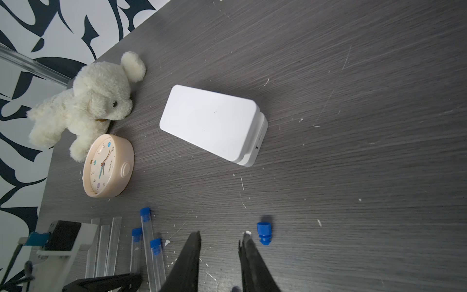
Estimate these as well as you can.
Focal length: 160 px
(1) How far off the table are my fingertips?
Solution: 0.117 metres
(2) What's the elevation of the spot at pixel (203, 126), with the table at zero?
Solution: 0.056 metres
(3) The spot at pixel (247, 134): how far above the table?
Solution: 0.053 metres
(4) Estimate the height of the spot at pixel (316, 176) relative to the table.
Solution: 0.000 metres
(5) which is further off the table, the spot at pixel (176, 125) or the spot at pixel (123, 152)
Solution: the spot at pixel (176, 125)
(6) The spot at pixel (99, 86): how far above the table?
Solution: 0.087 metres
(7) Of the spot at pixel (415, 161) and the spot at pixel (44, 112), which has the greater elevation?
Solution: the spot at pixel (44, 112)
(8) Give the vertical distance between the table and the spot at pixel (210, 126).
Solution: 0.055 metres
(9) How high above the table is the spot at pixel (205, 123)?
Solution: 0.056 metres
